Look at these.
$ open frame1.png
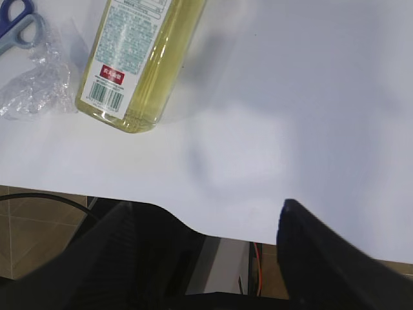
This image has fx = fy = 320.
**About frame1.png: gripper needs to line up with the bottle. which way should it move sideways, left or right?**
left

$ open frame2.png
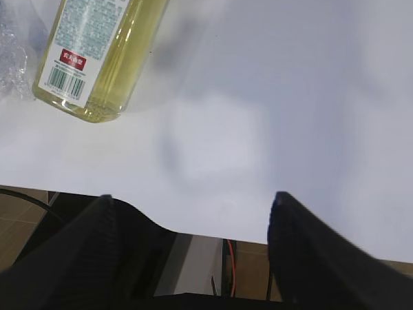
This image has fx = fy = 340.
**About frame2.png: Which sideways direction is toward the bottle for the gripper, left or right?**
left

